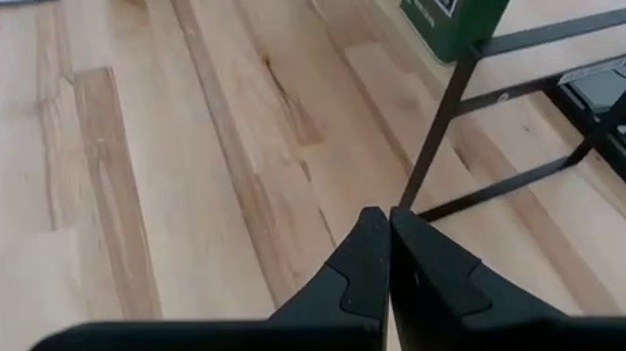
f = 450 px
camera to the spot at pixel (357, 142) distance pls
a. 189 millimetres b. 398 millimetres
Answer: b.
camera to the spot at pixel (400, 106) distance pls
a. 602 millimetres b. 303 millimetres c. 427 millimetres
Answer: c.
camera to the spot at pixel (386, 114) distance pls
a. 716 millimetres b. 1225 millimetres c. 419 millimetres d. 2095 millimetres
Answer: c.
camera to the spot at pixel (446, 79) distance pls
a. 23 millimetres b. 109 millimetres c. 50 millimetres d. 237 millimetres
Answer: d.
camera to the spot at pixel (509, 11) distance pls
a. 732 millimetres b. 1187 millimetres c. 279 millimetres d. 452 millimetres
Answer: c.
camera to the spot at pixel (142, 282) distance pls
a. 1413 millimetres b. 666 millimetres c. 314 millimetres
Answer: c.
